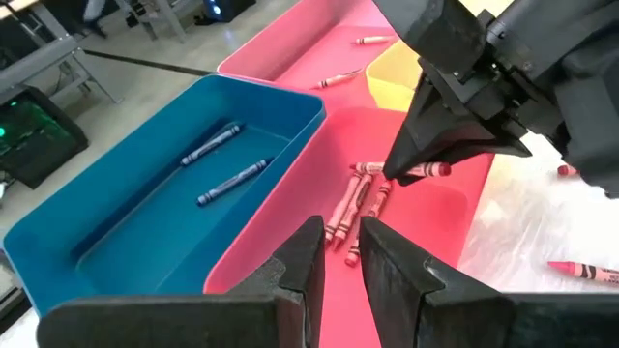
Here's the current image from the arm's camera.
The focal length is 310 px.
- Report the horizontal and vertical correction that brings the gripper in line with the pink-red crayon at (601,275). Use centimeters. Use a full sentence.
- The lateral and vertical move bringing the gripper in line with the pink-red crayon at (601,275) is 16.9 cm to the right and 6.8 cm down.
- By how much, and which way, is the blue tray at (119,237) off to the side of the gripper? Use centimeters. Use a full sentence.
- Taken left-right from the claw, the blue tray at (119,237) is located 20.7 cm to the left.
- Which way is the pink tray at (428,212) from the fingertips, left or right, and how far? Use centimeters. Use a full sentence.
- Taken left-right from the claw, the pink tray at (428,212) is located 8.6 cm to the right.
- Sideways, where's the blue crayon at (248,170) compared to the fingertips? Use centimeters. Use a full sentence.
- Seen from the wrist camera, the blue crayon at (248,170) is offset from the fingertips by 7.7 cm to the left.
- The blue tray at (119,237) - up or down from the gripper axis in the wrist image? Use a full sentence.
- Judging by the wrist camera, the tool tip reaches alignment with the blue tray at (119,237) by moving down.
